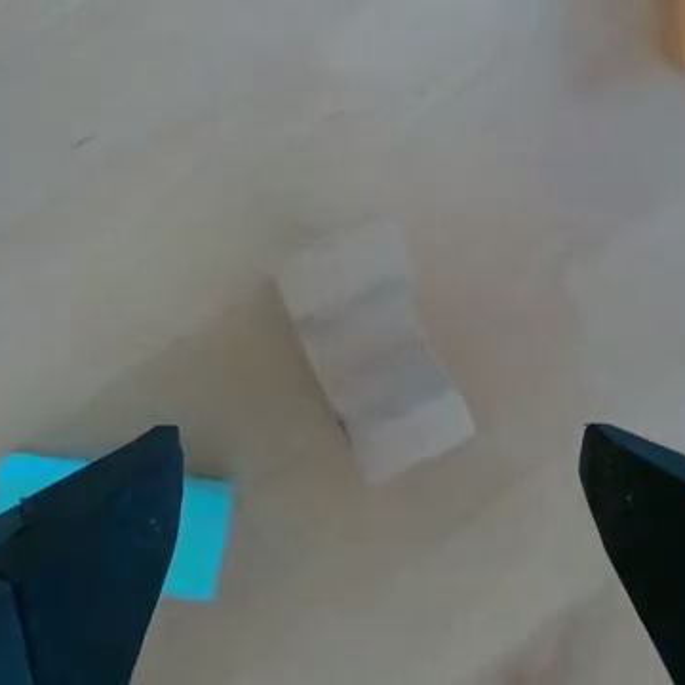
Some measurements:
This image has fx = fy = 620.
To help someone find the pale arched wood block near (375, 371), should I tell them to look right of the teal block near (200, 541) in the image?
yes
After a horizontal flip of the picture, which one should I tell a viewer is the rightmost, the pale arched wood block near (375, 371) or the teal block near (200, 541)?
the teal block
